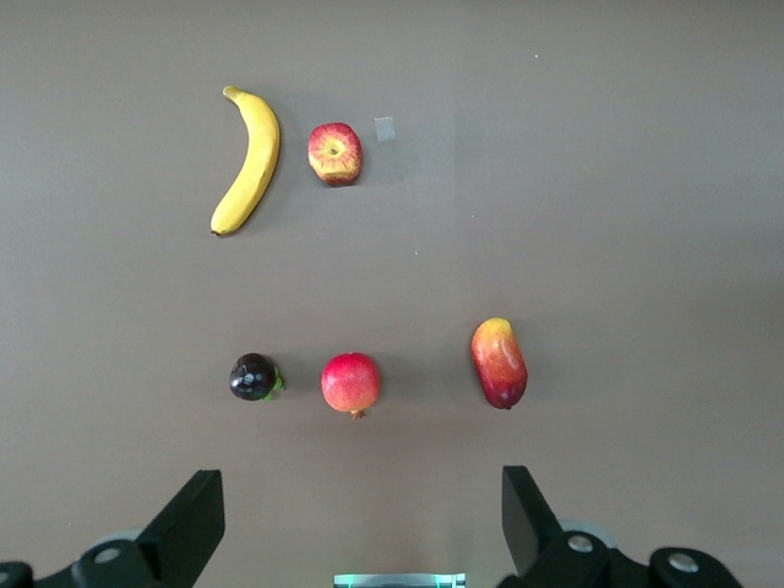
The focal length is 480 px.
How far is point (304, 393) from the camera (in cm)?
67.0
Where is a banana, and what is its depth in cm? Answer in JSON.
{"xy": [235, 207], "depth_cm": 61.1}
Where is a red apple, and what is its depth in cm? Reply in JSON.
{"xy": [333, 143], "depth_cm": 56.8}
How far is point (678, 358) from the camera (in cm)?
65.5
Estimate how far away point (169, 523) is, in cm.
11.7
